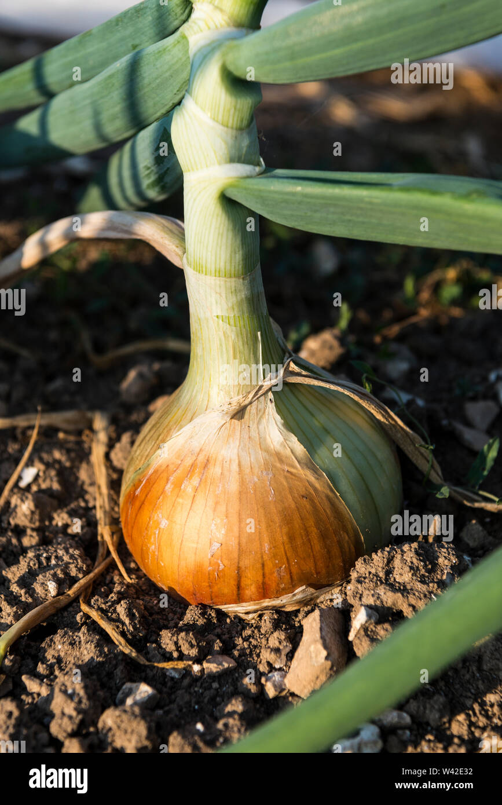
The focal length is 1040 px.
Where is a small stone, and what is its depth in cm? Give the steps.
Location: (318, 652)
Edges: (300, 695), (336, 608)
Apparent span = sqrt((336 - 300)^2 + (695 - 608)^2) = 94 px
True span ≈ 2.9 cm
Depth = focal length * true span / apparent span = 1040 * 2.9 / 94 = 32.1 cm
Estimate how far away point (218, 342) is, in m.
0.342
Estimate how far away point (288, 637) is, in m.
0.339
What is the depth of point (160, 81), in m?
0.332
